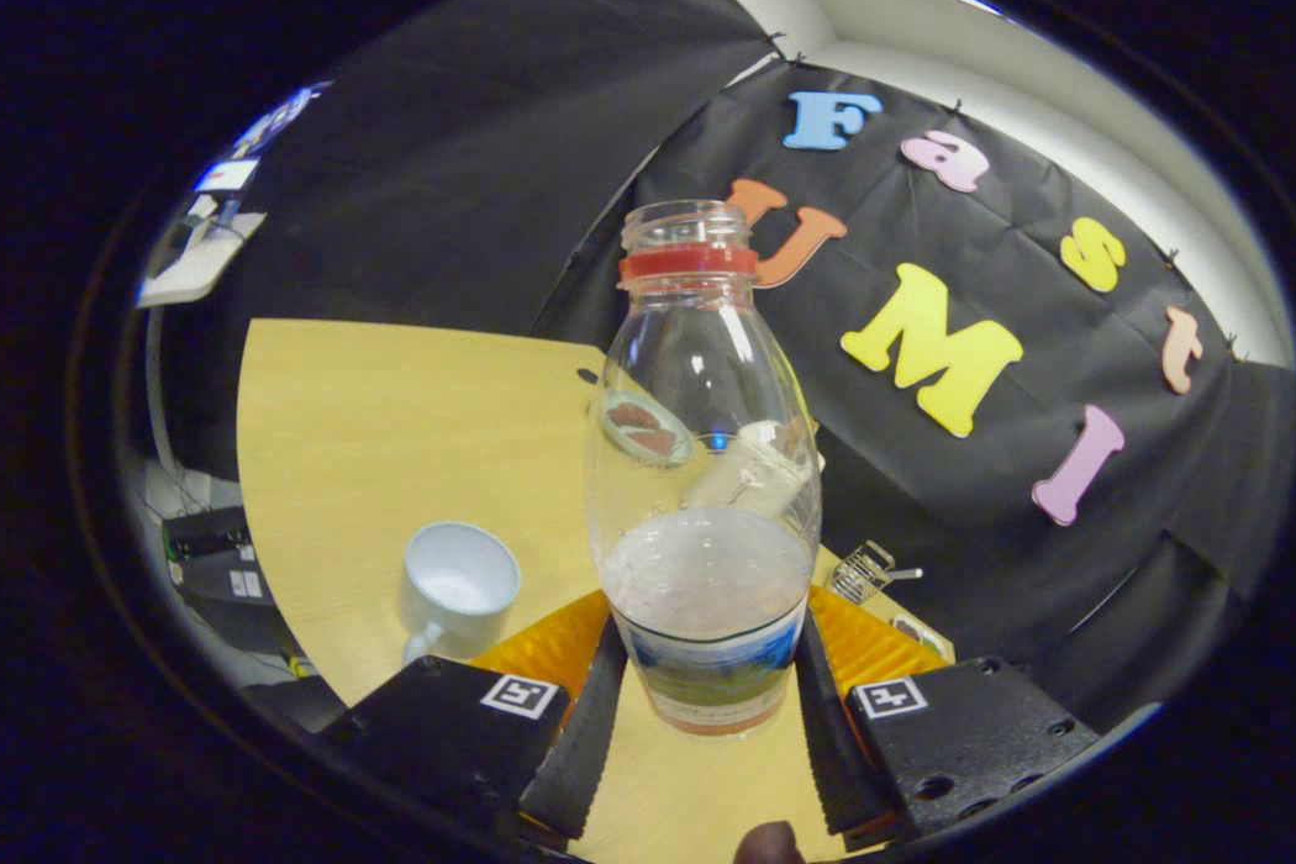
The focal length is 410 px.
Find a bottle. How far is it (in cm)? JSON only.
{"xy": [705, 504], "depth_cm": 8.3}
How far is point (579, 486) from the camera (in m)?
0.521
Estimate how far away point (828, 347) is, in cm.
82.2
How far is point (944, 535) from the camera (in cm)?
73.2
